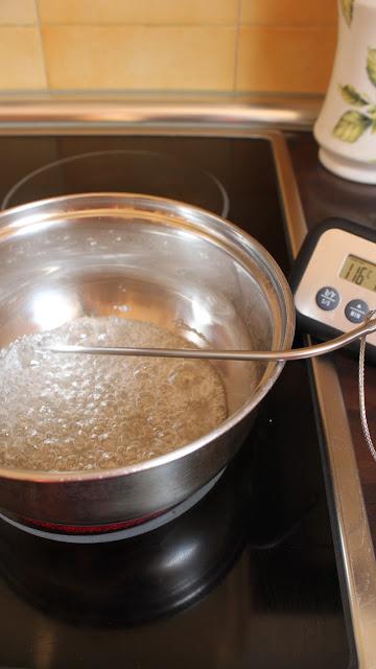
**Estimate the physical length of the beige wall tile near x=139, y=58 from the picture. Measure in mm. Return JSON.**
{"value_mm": 195}

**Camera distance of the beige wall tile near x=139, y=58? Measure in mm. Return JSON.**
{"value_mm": 981}

